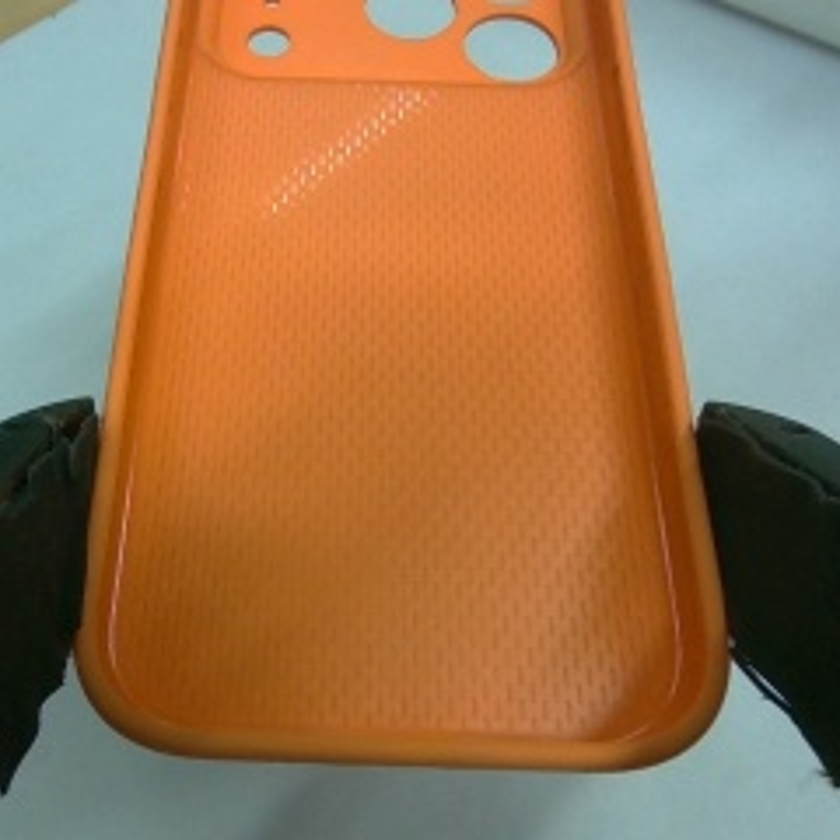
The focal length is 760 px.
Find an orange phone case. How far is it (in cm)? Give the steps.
Location: (404, 421)
Edges: (110, 385), (684, 385)
Apparent span = 684 - 110 = 574 px
Real span ≈ 7.3 cm
Depth = focal length · real span / apparent span = 760 · 7.3 / 574 = 9.7 cm
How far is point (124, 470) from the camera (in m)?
0.098
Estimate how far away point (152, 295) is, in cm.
11.0
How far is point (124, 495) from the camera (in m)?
0.098
